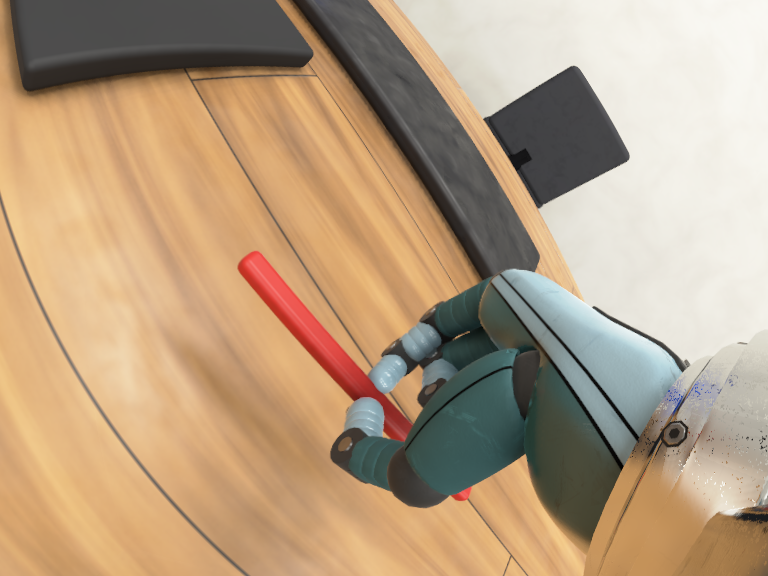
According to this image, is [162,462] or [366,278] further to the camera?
[366,278]

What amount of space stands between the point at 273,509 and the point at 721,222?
2.89 metres

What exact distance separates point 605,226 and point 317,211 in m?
2.58

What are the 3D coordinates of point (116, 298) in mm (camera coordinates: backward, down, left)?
(-137, 5, 116)

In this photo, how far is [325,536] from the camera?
6.46 inches

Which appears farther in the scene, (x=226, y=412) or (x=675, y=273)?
(x=675, y=273)

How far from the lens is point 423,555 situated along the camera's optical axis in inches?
7.89

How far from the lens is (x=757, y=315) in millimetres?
1848

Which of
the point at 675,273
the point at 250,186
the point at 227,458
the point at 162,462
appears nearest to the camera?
the point at 162,462

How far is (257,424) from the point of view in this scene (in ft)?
0.54

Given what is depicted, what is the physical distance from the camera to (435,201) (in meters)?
0.37

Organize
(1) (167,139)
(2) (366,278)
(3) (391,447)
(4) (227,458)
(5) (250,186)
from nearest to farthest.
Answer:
(3) (391,447) → (4) (227,458) → (1) (167,139) → (5) (250,186) → (2) (366,278)

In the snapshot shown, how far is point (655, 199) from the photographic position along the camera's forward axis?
6.628ft

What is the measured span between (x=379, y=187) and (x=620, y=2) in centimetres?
256.7

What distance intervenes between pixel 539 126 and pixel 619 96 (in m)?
1.03

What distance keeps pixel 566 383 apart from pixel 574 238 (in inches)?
107.24

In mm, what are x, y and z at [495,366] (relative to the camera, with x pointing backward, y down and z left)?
(-79, 17, -24)

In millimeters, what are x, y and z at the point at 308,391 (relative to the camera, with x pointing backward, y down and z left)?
(-194, 55, 40)

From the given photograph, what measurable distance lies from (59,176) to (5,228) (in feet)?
0.12

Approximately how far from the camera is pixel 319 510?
169 mm

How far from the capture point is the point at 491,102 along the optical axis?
2.30 m

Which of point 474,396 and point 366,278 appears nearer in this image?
point 474,396

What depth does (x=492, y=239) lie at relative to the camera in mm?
394
